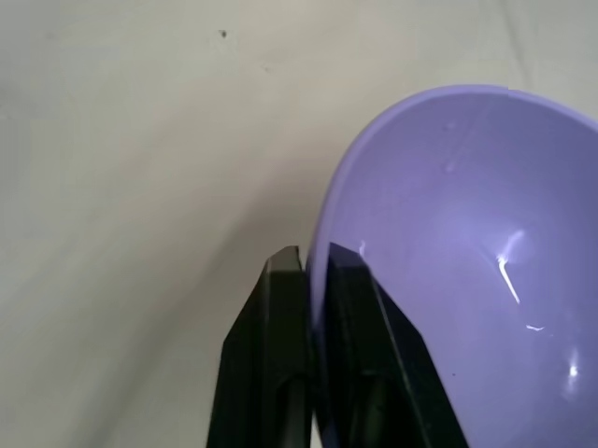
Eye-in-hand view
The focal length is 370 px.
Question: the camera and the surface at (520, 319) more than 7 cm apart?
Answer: yes

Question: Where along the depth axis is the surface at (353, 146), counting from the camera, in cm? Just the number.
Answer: 8.6

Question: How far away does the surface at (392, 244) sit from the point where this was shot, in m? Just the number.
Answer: 0.133

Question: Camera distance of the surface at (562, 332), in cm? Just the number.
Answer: 14.4

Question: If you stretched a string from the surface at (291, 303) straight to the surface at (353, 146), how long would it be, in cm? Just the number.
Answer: 4.1

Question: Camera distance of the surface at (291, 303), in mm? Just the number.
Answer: 66

